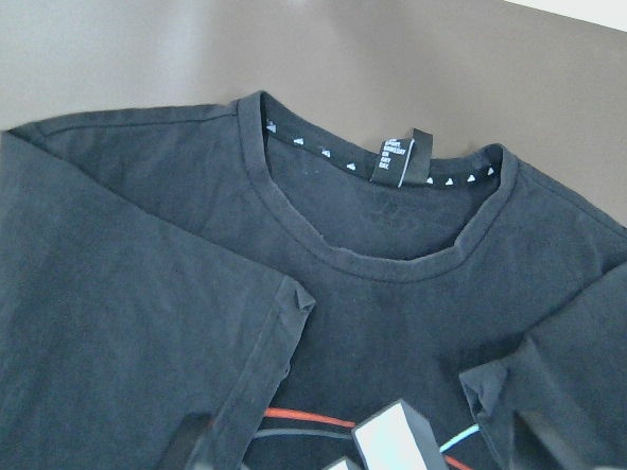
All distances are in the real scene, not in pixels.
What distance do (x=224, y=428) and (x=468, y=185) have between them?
0.245m

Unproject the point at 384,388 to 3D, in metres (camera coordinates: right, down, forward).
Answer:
(0.044, 0.095, 0.302)

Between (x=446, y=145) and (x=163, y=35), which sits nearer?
(x=163, y=35)

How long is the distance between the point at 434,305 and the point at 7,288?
0.828 feet

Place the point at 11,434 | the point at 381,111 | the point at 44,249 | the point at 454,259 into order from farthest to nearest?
1. the point at 381,111
2. the point at 454,259
3. the point at 44,249
4. the point at 11,434

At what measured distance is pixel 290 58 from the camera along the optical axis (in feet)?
1.251

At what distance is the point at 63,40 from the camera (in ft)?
1.095

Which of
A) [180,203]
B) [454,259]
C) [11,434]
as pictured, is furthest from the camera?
[454,259]

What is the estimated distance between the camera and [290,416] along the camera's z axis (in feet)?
0.921

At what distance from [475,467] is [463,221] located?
16.7 centimetres

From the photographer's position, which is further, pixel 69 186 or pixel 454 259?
pixel 454 259

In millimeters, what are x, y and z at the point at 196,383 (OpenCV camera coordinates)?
(-64, 82, 271)

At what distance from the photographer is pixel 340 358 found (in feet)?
0.991

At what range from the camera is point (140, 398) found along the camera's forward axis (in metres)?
0.259

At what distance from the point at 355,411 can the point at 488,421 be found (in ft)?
0.291

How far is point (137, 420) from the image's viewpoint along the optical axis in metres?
0.252

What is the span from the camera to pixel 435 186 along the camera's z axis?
1.191 feet

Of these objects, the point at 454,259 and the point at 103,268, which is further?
the point at 454,259

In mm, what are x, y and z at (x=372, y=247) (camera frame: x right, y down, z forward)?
(40, 9, 333)

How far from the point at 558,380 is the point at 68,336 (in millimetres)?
305

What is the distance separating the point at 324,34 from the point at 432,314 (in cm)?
23.7

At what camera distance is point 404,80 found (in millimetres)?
408

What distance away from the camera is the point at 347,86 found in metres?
0.388
